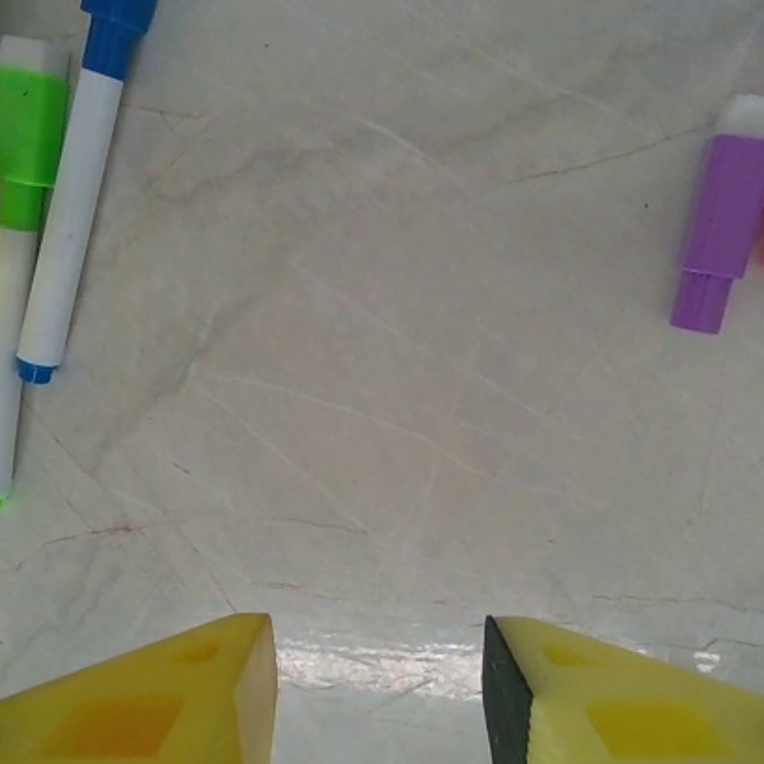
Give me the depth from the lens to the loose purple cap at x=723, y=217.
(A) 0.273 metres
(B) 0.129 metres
B
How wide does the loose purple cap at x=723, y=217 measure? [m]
0.012 metres
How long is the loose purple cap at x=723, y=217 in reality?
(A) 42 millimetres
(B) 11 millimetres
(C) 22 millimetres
A
